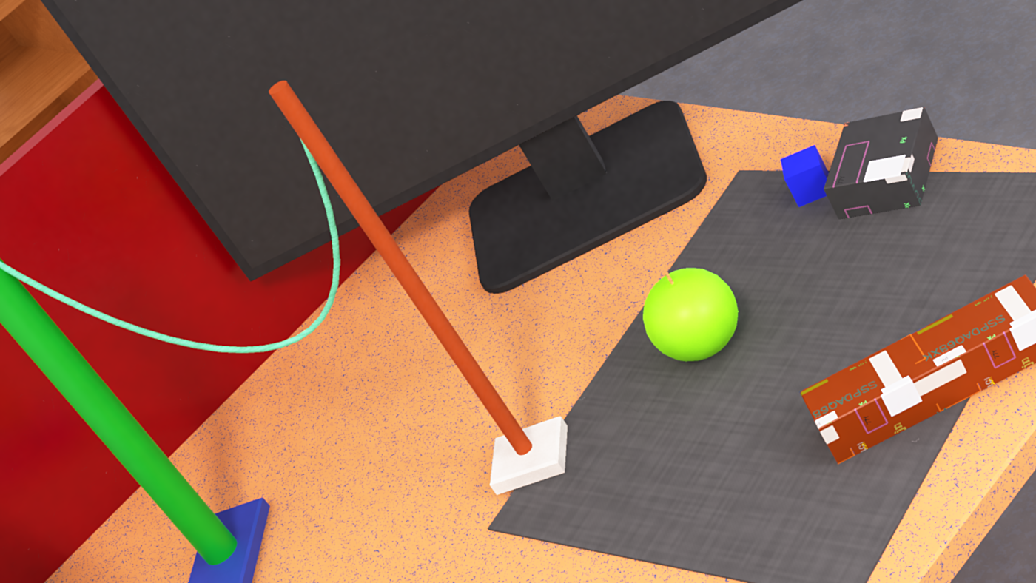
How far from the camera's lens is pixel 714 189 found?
5.120ft

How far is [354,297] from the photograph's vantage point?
1714 mm

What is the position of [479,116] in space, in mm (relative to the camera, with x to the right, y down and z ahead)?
(-34, -152, 1587)

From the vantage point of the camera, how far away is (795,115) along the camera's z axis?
278.4 cm

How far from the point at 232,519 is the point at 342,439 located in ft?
0.375

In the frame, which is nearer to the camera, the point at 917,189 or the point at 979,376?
the point at 979,376

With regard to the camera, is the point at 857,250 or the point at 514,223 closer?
the point at 857,250

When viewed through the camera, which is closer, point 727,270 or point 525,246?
point 727,270

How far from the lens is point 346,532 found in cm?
144.7

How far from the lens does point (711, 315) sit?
4.430 feet

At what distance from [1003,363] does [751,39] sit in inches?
73.39

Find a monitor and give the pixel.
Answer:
(410, 112)

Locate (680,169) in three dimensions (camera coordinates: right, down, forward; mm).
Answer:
(141, -106, 1590)

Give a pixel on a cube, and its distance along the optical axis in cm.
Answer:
(805, 175), 146.0 cm

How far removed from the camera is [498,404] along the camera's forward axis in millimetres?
1356

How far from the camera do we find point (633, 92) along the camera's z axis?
120.96 inches

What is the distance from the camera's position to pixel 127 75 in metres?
1.532

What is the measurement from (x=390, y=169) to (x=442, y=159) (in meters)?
0.047

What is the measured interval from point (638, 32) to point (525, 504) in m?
0.437
